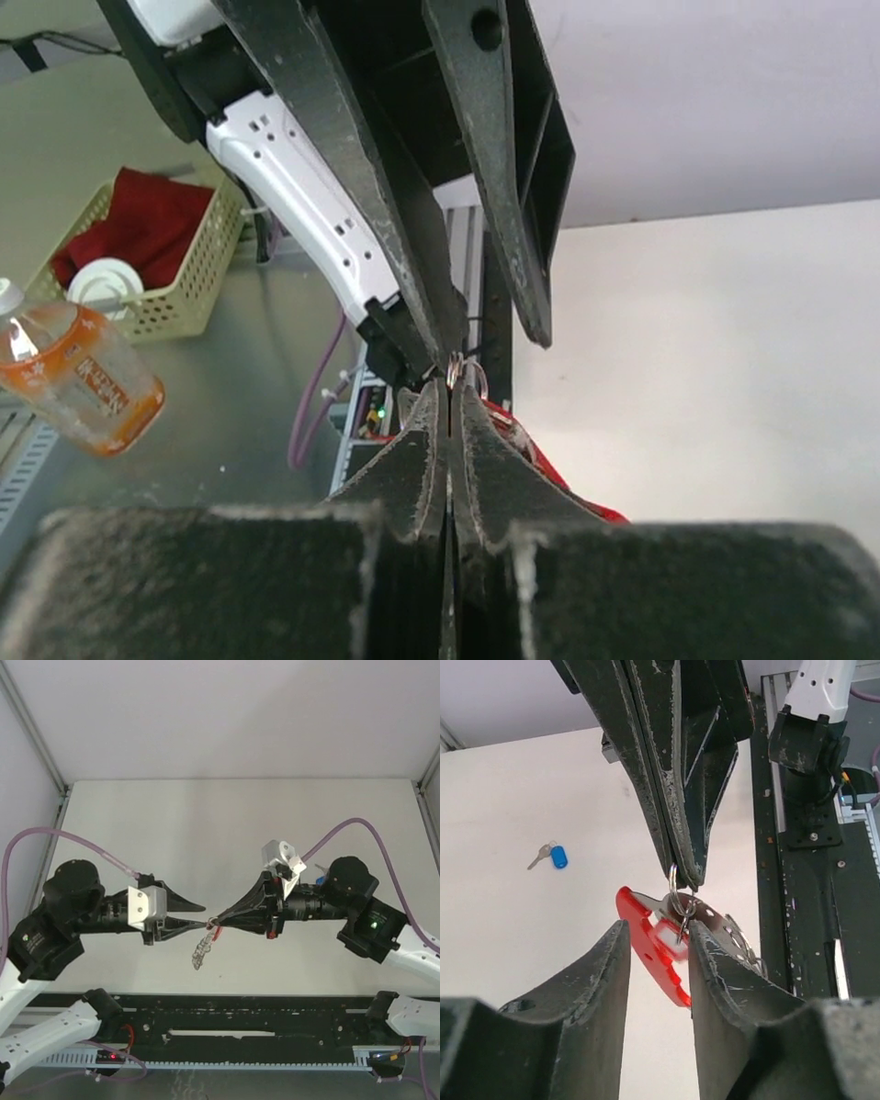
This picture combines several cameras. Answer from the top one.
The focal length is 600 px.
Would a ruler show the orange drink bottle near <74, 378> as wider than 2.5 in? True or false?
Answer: True.
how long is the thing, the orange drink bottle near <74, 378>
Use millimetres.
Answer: 173
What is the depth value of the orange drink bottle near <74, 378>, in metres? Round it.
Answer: 0.54
